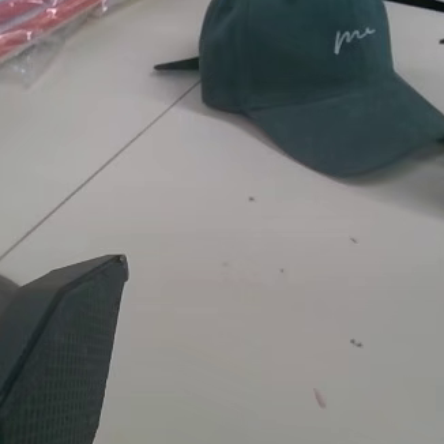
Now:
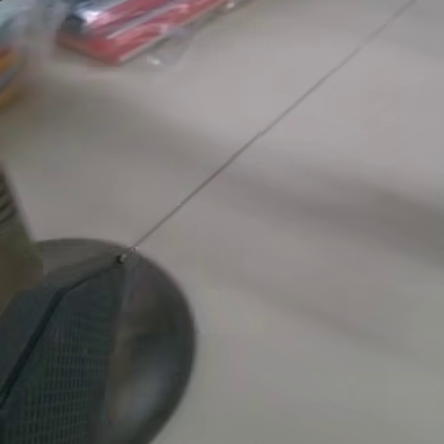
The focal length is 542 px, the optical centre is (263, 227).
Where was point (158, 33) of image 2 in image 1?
[25, 40]
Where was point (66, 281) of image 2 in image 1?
on the gripper
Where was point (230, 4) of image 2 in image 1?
[103, 8]
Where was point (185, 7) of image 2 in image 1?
[54, 12]
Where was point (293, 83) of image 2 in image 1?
[165, 88]
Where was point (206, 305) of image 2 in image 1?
hidden
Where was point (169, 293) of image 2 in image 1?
hidden
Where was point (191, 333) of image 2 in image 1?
hidden
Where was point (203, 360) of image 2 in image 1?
hidden
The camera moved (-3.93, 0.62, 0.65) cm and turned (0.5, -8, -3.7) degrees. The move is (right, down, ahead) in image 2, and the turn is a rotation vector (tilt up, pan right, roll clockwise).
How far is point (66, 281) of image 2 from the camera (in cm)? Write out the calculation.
Same point in image 1: it moves with the camera, so can't triangulate
Depth by eye ≈ 8.0 cm
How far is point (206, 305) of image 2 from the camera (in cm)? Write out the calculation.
Same point in image 1: hidden, so can't triangulate
Depth by eye ≈ 30.0 cm
